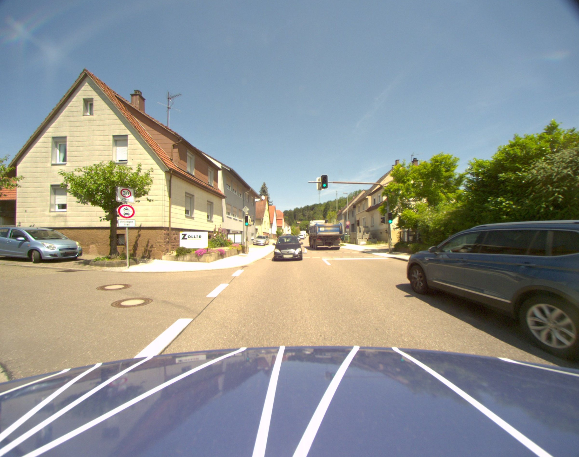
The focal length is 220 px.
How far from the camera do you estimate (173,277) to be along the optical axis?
8.24 metres

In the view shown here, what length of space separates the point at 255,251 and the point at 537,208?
19.6 m

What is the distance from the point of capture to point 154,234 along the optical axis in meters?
11.6

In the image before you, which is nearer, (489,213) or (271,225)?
(489,213)

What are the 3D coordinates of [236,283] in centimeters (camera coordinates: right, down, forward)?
(-189, 196, 761)

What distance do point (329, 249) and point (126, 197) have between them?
61.7 feet

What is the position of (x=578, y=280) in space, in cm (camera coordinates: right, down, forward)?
(312, 57, 247)

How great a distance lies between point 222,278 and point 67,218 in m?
10.7

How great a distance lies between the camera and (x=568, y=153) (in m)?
7.31

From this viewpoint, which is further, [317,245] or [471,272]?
[317,245]

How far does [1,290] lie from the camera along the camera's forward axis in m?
5.40

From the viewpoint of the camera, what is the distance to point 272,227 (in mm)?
55767

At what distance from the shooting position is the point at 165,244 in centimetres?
1182

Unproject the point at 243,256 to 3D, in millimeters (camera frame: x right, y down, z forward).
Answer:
(-3579, 2158, 16729)

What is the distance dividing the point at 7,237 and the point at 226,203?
46.1 feet

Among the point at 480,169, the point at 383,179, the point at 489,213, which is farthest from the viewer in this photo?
the point at 383,179

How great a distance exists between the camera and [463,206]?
1009 centimetres

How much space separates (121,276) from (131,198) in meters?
3.21

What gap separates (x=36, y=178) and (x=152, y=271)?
33.4 feet

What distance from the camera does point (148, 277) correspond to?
313 inches

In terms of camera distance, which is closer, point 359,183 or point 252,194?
point 359,183

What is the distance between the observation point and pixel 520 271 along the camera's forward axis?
3.07 metres

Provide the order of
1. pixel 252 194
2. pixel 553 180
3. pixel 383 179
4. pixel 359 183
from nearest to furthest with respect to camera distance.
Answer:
pixel 553 180 < pixel 359 183 < pixel 252 194 < pixel 383 179
